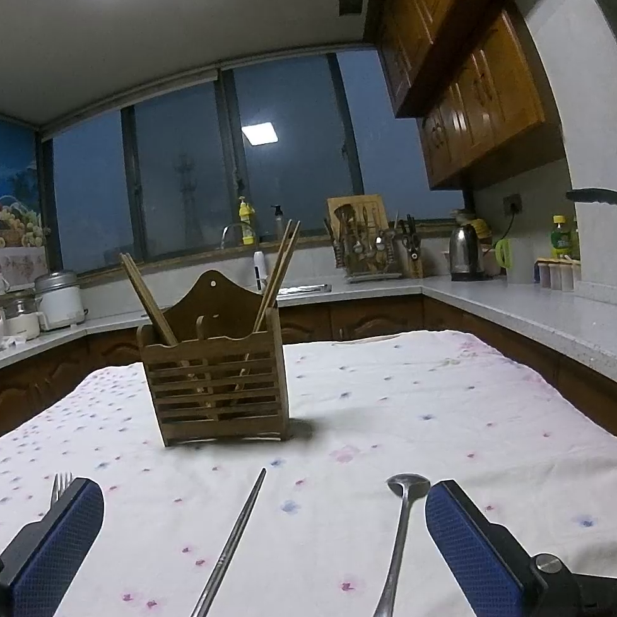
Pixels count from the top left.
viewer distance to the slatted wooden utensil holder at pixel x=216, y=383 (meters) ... 0.41
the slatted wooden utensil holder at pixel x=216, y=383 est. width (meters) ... 0.15
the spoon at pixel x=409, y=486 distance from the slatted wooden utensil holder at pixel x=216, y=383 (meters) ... 0.22
